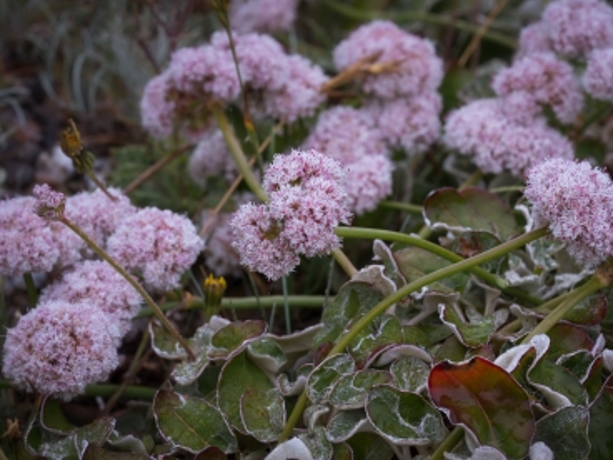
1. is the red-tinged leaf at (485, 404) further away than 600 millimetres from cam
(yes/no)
No.
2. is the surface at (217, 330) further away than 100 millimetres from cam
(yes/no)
Yes.
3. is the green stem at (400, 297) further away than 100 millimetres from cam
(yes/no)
Yes.
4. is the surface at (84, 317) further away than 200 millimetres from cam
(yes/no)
Yes.
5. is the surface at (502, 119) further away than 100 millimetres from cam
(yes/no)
Yes.
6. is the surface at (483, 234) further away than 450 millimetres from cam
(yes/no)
No.
